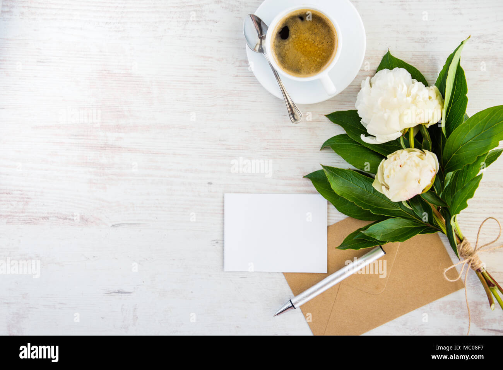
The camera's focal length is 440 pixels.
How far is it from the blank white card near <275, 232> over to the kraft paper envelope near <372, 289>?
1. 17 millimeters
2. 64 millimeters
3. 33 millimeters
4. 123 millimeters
4
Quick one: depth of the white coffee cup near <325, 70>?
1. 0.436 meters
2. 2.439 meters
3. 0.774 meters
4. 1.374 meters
1
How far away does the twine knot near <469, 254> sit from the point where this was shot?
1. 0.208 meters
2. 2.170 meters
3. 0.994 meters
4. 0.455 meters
4
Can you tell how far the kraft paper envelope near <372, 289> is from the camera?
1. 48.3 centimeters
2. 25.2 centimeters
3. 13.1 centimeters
1
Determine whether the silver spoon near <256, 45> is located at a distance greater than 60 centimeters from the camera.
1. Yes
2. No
2
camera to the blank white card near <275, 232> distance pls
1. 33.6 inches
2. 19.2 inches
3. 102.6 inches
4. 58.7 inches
2
